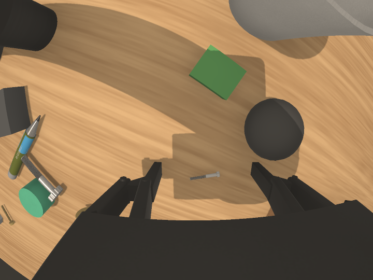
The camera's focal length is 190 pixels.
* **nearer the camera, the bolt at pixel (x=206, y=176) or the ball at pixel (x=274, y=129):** the ball
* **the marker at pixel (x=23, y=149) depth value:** 13.4 cm
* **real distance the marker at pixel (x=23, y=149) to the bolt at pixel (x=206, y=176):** 18.1 cm
